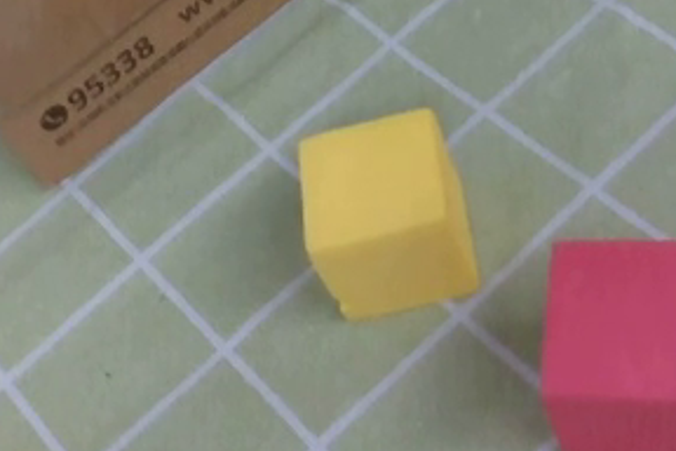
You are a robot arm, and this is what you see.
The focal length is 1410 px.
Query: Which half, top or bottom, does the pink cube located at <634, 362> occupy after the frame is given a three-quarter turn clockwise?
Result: Top
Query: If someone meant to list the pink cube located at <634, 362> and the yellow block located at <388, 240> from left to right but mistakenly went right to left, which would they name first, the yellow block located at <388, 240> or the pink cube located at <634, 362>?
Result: The pink cube
